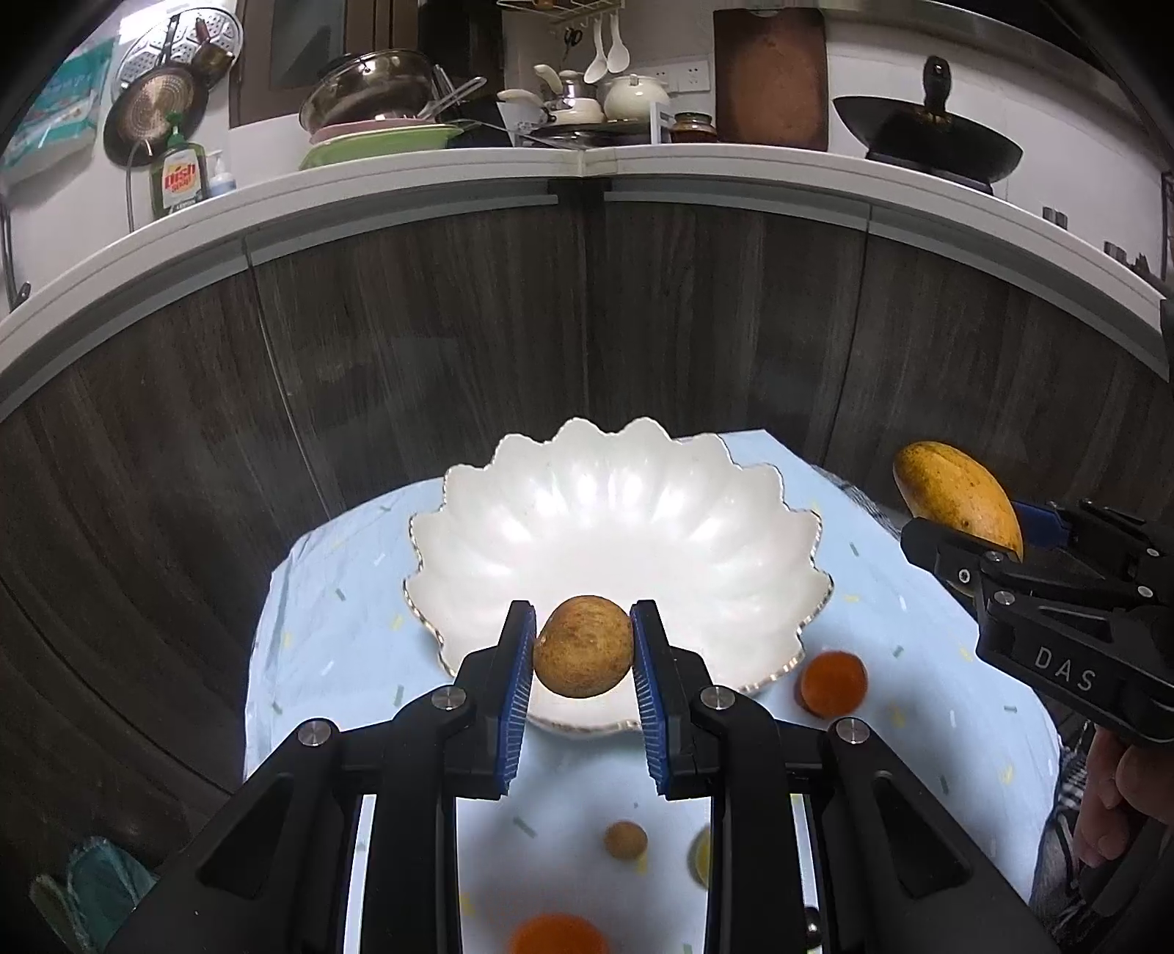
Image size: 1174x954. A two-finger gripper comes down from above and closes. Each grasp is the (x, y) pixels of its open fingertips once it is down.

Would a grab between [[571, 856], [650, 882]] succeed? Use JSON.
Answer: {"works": false, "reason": "slips"}

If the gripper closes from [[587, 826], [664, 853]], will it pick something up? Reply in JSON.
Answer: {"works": true}

